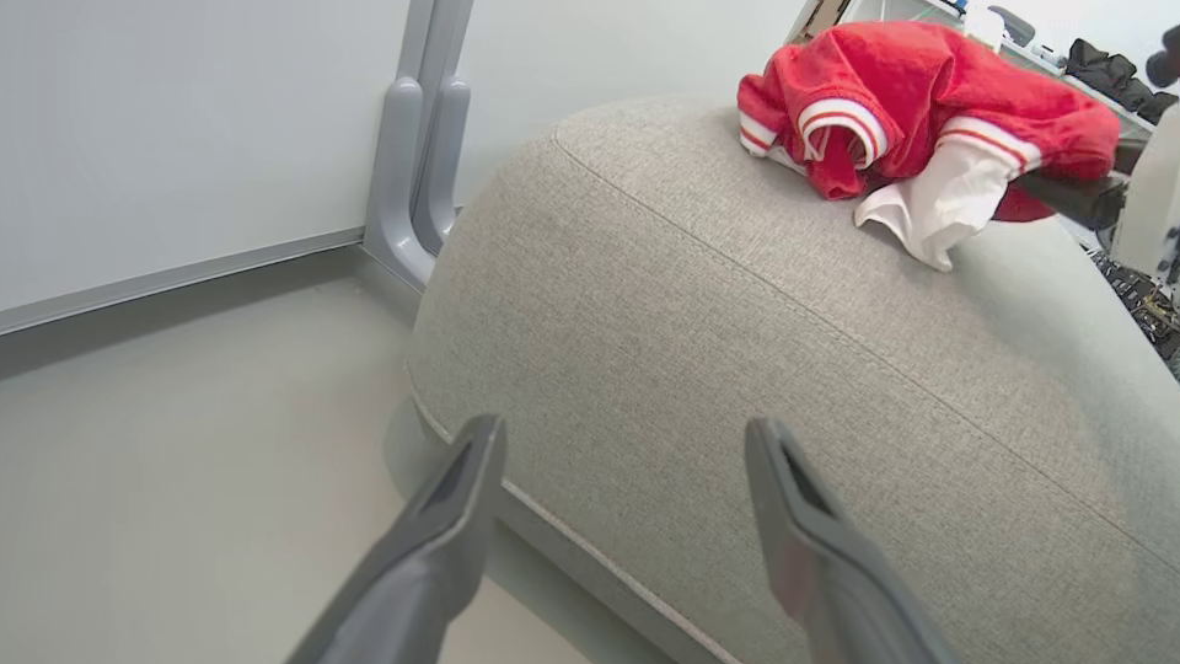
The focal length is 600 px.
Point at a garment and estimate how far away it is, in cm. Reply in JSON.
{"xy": [888, 107], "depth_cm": 34.0}
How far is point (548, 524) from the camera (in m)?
0.424
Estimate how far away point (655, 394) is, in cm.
33.4
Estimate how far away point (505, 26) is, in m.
0.616
